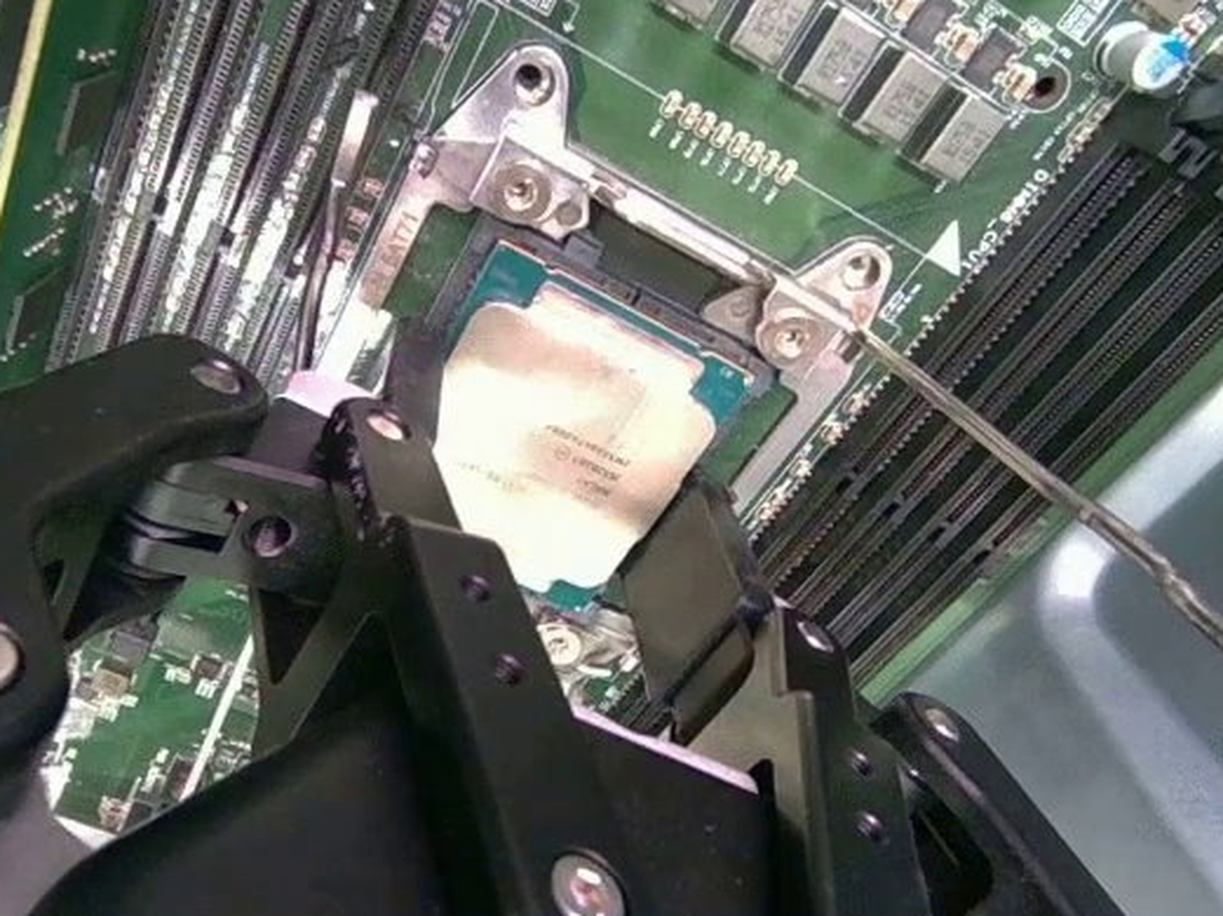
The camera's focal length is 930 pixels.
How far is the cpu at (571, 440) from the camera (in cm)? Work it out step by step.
Physical size ≈ 4.3 cm
Opposite edges: (444, 369), (674, 497)
Apparent size = √((674 − 444)² + (497 − 369)²) = 263 px
Distance from the camera = focal length × physical size / apparent size = 930 × 4.3 / 263 = 15.2 cm
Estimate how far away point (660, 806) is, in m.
0.083
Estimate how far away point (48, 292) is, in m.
0.132
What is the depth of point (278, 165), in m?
0.133
